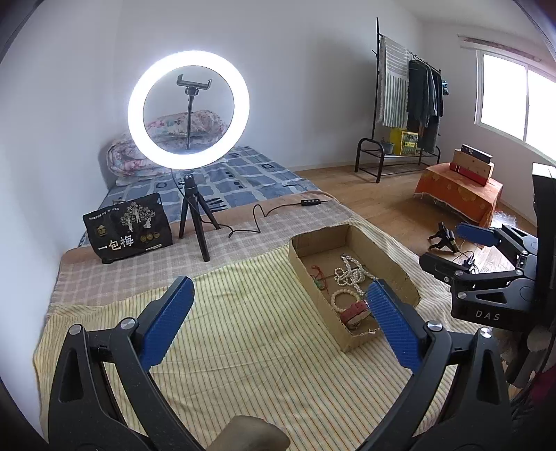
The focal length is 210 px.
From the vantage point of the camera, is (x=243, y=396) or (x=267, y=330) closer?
(x=243, y=396)

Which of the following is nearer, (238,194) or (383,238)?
(383,238)

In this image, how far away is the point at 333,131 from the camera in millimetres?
1981

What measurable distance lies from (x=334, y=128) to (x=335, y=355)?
6.826 feet

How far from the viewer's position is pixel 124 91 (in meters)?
1.02

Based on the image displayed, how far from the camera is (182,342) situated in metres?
0.29

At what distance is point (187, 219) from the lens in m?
0.64

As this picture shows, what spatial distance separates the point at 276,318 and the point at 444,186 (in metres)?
1.65

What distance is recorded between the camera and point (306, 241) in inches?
18.66

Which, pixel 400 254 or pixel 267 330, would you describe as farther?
pixel 400 254

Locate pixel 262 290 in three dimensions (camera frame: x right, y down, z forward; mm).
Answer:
(-32, 142, 405)

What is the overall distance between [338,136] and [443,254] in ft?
5.08

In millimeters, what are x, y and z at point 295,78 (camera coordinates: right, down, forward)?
(144, -1206, 1557)

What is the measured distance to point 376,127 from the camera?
1942mm

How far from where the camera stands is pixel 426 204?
1.48 meters

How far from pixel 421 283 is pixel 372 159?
7.160 feet

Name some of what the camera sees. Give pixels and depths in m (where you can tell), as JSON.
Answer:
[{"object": "open cardboard box", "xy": [389, 257]}, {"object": "pearl necklace", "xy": [351, 274]}, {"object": "red-strap watch", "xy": [354, 311], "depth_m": 0.294}]

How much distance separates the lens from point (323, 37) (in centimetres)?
141.7
